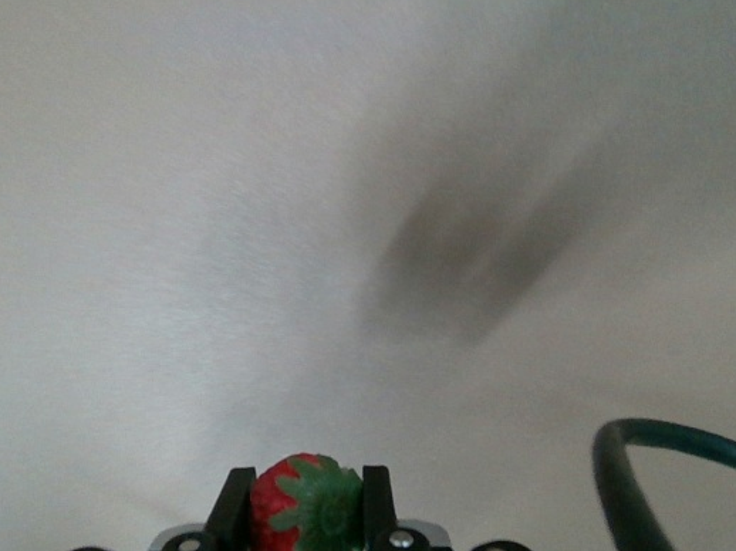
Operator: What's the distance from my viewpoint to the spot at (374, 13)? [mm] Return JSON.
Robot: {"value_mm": 170}
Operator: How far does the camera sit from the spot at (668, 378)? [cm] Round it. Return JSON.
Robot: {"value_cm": 21}
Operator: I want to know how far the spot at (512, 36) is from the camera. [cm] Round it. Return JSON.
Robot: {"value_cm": 17}
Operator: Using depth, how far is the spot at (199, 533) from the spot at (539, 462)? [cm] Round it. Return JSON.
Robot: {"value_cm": 16}
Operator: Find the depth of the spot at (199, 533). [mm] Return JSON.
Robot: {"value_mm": 116}
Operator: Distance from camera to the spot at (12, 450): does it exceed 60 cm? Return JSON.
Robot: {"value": false}
